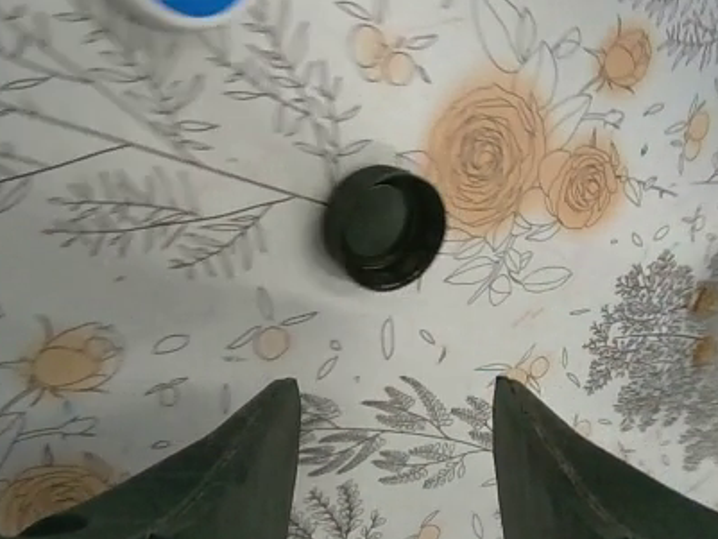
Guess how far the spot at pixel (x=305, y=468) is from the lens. It's about 7.9 inches away.
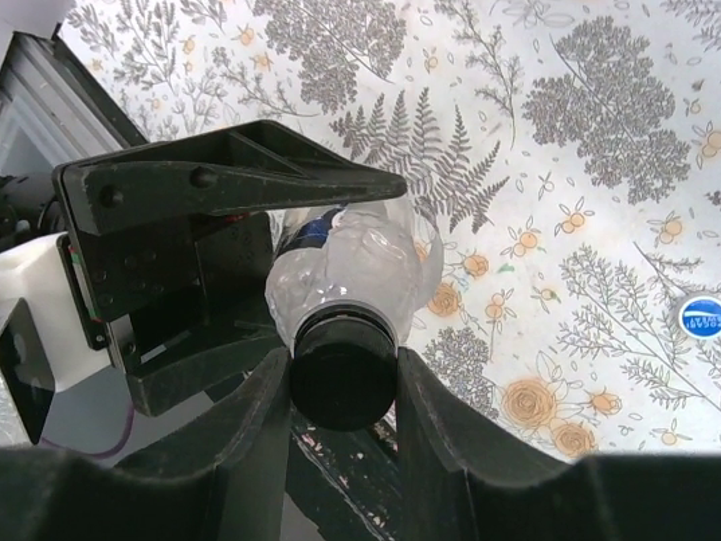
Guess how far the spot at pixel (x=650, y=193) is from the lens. It's about 14.3 inches away.
